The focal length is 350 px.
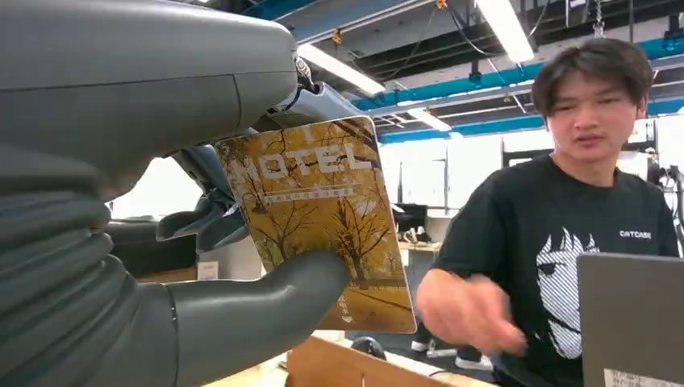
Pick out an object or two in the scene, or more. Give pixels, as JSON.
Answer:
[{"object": "card", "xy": [319, 218]}]

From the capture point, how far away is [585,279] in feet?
0.83

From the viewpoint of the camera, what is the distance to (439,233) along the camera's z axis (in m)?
2.50

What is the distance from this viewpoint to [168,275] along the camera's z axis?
77.3cm
